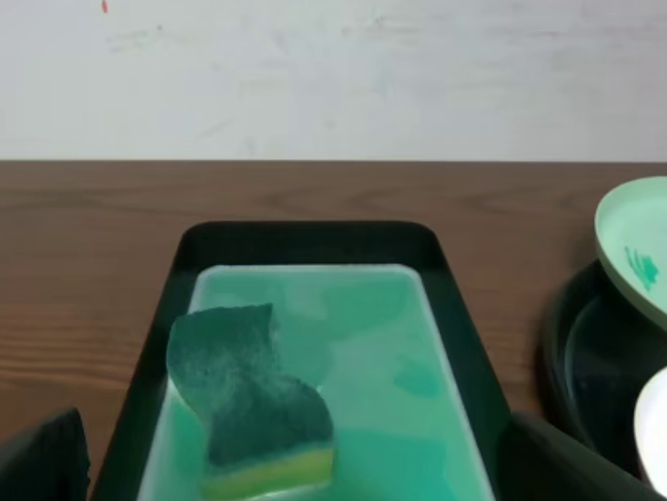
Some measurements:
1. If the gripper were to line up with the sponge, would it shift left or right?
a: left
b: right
a
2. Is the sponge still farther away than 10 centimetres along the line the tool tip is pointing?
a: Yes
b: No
a
